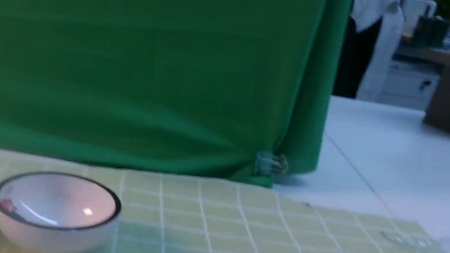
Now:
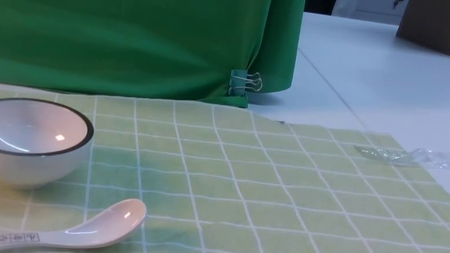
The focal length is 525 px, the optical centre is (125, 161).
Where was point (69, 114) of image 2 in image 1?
[99, 190]
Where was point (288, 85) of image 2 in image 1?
[313, 167]
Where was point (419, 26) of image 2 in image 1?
[446, 115]
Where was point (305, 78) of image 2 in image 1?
[330, 160]
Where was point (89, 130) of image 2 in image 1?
[117, 207]
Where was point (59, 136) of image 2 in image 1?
[87, 210]
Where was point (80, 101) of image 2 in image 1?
[108, 176]
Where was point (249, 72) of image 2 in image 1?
[275, 155]
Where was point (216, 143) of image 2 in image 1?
[240, 221]
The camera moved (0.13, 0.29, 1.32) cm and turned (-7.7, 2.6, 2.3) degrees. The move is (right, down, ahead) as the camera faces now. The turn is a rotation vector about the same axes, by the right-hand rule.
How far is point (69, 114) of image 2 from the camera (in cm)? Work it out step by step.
In image 1: (99, 190)
Lens distortion: small
Corrected for the turn = (99, 190) rotated by (7.7, -2.6, -2.3) degrees = (75, 121)
Parallax in y = 121 - 114 = 7 px, too small to triangulate
Depth ≈ 45.0 cm
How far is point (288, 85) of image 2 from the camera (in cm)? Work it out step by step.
In image 1: (313, 167)
Lens distortion: small
Corrected for the turn = (313, 167) rotated by (7.7, -2.6, -2.3) degrees = (287, 90)
Parallax in y = 90 - 85 = 5 px, too small to triangulate
Depth ≈ 66.5 cm
